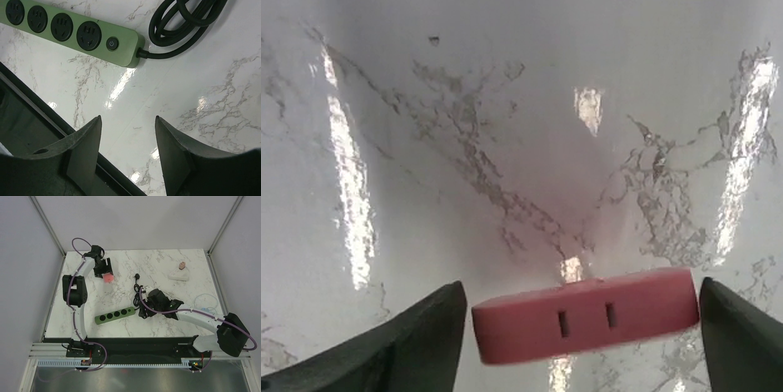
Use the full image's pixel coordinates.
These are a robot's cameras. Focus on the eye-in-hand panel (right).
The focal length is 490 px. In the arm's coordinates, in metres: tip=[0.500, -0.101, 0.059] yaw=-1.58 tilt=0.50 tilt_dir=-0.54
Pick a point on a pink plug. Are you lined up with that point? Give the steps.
Pink plug: pixel (585, 316)
Going straight down, the gripper lands at: (582, 290)
Gap right in the picture: about -0.004 m
Gap up in the picture: about 0.003 m
Picture right, in the arm's axes = (cos(yaw), sin(yaw)) = (cos(-1.58), sin(-1.58)) = (-0.009, -1.000)
Picture up, in the arm's axes = (-sin(yaw), cos(yaw)) = (1.000, -0.009)
Move = gap right * picture right + gap up * picture up = -0.004 * (-0.009, -1.000) + 0.003 * (1.000, -0.009) = (0.003, 0.004) m
New position = tip + move = (0.500, -0.101) + (0.003, 0.004) = (0.503, -0.097) m
Length of the move = sqrt(0.003^2 + 0.004^2) = 0.005 m
Lined up (within 0.02 m)? 0.005 < 0.02, so yes
